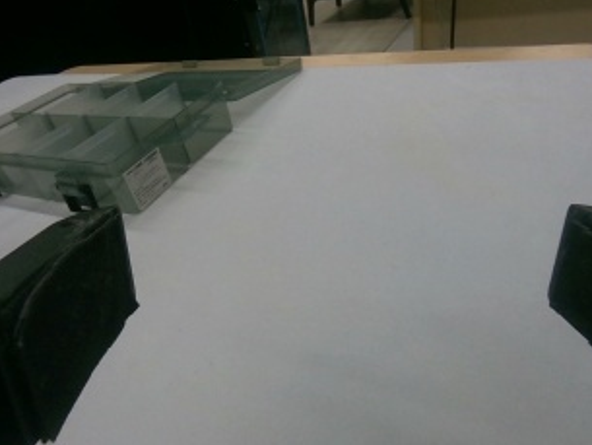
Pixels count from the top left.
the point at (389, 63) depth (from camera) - 0.475 m
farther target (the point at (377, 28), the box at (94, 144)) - The point at (377, 28)
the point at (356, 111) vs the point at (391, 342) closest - The point at (391, 342)
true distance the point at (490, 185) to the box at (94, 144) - 0.264 m
